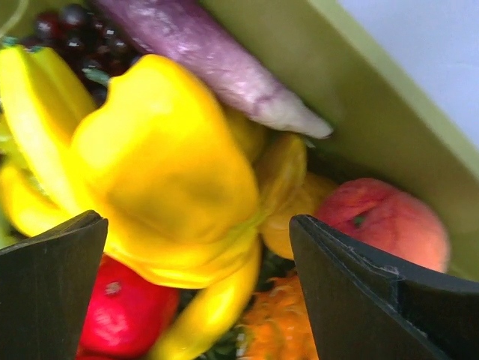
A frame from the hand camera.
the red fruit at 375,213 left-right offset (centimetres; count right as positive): 8.6
